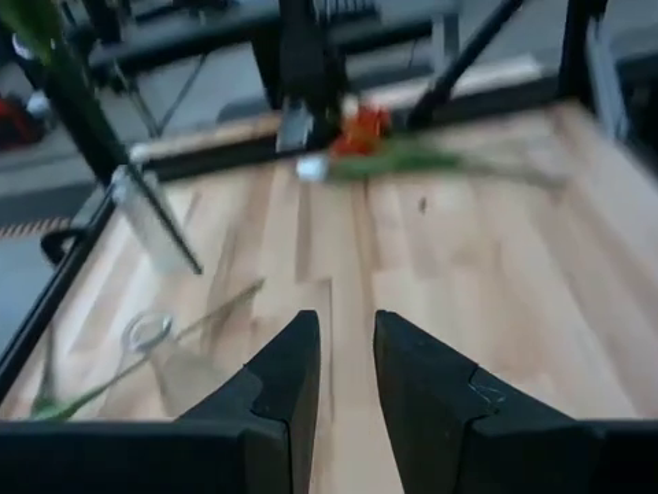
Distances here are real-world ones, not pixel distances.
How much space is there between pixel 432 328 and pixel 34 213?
288.4 cm

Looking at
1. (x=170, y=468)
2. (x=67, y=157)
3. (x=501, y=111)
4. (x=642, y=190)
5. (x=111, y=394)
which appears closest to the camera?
(x=170, y=468)

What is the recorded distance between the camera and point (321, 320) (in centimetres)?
45.0

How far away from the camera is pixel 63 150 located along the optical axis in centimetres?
320.8

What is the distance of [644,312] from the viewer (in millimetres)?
385

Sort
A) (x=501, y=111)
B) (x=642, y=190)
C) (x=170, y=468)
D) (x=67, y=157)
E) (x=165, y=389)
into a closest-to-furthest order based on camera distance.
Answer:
(x=170, y=468), (x=165, y=389), (x=642, y=190), (x=501, y=111), (x=67, y=157)

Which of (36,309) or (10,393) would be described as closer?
(10,393)

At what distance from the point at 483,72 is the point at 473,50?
0.565 feet

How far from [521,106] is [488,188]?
0.654 feet

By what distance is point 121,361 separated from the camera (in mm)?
462

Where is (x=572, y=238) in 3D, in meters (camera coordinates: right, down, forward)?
(0.248, -0.009, 0.465)

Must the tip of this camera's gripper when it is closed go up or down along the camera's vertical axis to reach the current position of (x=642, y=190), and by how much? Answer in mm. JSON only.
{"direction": "up", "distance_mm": 82}

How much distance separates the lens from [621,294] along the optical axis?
0.40 m

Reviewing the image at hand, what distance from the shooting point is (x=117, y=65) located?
3.120ft

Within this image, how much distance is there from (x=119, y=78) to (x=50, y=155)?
2744 mm

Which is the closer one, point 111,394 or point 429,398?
point 429,398

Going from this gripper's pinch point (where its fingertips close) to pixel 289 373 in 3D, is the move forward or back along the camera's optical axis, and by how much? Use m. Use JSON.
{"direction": "back", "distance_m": 0.039}

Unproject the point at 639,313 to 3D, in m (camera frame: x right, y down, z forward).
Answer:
(0.262, 0.056, 0.385)

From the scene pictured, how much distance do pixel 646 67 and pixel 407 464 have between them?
0.77m

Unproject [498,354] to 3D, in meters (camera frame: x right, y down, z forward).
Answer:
(0.143, 0.091, 0.382)

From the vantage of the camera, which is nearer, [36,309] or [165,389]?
[165,389]

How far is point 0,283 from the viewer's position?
83.70 inches

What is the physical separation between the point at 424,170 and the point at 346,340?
0.949 ft

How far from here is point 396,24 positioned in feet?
3.03

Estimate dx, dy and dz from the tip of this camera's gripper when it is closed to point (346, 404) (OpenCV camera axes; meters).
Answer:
(0.009, 0.113, 0.266)

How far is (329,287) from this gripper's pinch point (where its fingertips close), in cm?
37.4

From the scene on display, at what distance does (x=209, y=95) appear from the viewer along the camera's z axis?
132.88 inches
